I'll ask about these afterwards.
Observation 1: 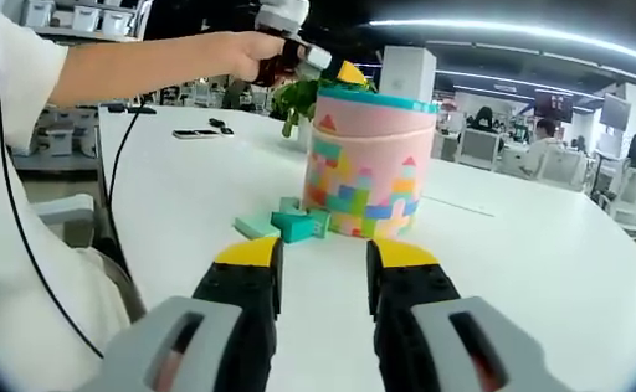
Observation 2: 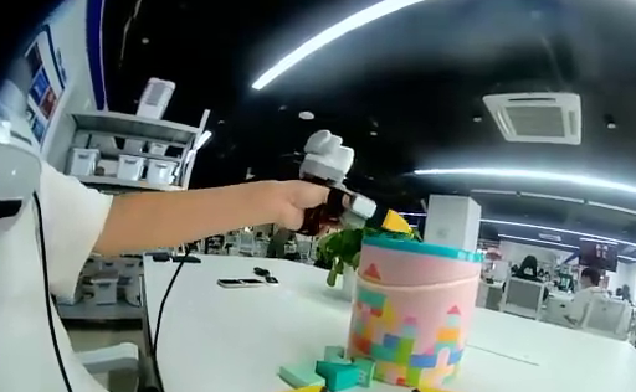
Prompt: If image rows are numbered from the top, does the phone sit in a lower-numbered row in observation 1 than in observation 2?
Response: Yes.

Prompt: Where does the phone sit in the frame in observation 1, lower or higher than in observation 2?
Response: Higher.

